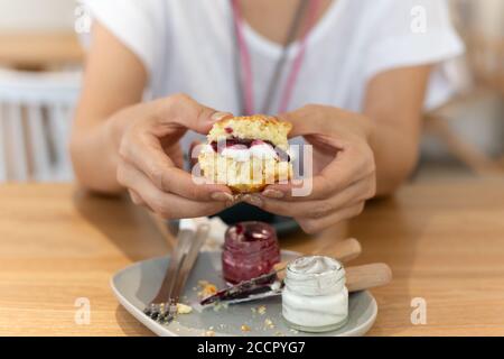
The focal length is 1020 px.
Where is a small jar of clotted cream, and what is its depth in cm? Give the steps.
Pixel: (315, 294)
Endpoints: (313, 256), (317, 331)
Size in pixels = √((317 - 313)² + (331 - 256)²) = 75 px
Real size ≈ 5.4 cm
Depth = focal length · real size / size in pixels = 1020 · 5.4 / 75 = 73.4 cm
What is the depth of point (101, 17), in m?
1.05
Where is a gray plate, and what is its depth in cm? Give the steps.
Pixel: (223, 318)
Endpoints: (113, 288), (373, 322)
Size in pixels = √((373 - 113)² + (322 - 288)²) = 262 px
Real size ≈ 19.7 cm
Depth = focal length · real size / size in pixels = 1020 · 19.7 / 262 = 76.7 cm
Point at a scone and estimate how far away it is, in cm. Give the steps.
Pixel: (246, 153)
Endpoints: (198, 160), (288, 146)
Size in pixels = √((288 - 198)² + (160 - 146)²) = 91 px
Real size ≈ 6.9 cm
Depth = focal length · real size / size in pixels = 1020 · 6.9 / 91 = 77.3 cm
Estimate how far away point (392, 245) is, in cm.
91.9
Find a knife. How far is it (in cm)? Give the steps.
Pixel: (276, 283)
Endpoints: (199, 303), (390, 272)
Size in pixels = √((390 - 199)² + (303 - 272)²) = 193 px
Real size ≈ 14.6 cm
Depth = focal length · real size / size in pixels = 1020 · 14.6 / 193 = 77.2 cm
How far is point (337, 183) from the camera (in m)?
0.77
